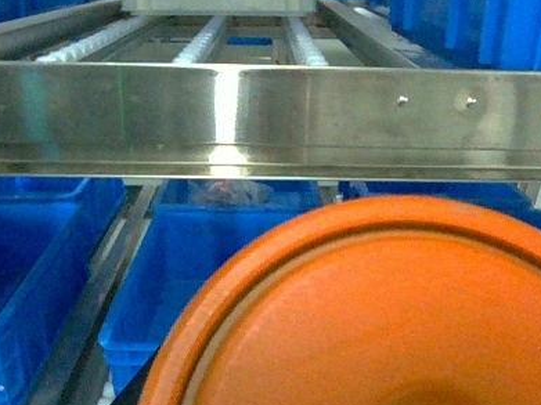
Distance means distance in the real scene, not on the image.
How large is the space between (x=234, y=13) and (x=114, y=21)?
0.771 ft

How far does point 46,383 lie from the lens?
33.57 inches

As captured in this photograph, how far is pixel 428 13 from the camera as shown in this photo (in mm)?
669

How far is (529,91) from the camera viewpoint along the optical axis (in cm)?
45.1

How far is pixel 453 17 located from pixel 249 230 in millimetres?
638

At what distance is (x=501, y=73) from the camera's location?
44.5 cm

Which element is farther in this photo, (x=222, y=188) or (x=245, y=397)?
(x=222, y=188)

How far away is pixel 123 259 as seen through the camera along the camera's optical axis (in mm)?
1203

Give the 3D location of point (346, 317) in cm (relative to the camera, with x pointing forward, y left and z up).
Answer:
(8.8, -1.2, -1.8)

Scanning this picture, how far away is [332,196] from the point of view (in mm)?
1465

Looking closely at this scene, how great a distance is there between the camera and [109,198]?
55.29 inches

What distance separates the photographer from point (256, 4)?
3.471 feet

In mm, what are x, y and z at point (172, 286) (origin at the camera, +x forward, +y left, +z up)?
(1126, 199, -171)

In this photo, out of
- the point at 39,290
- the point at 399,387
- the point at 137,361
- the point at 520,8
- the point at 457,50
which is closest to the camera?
the point at 399,387

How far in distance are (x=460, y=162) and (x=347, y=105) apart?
112 millimetres

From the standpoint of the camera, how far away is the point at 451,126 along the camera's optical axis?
465 millimetres

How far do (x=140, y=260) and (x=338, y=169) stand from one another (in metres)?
0.54

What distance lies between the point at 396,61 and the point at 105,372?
2.291ft

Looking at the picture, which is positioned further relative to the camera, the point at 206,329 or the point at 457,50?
the point at 457,50

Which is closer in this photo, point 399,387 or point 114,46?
point 399,387

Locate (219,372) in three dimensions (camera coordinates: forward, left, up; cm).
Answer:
(8.9, 0.8, -2.7)

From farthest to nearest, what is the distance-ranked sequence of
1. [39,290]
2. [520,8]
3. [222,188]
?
[222,188], [39,290], [520,8]

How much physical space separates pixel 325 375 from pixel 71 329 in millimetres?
1010
